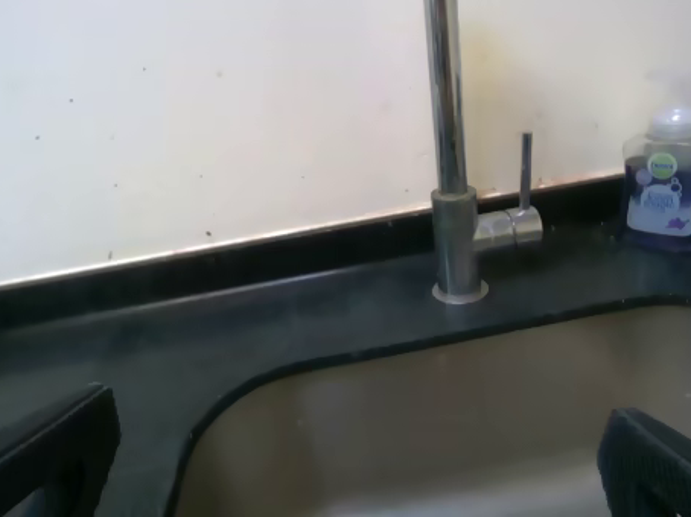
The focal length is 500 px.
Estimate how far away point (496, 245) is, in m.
0.388
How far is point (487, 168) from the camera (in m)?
0.471
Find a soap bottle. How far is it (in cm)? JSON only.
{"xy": [676, 154], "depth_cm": 39.5}
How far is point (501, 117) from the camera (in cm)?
45.4
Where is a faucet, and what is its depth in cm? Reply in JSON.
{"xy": [471, 233], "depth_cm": 37.9}
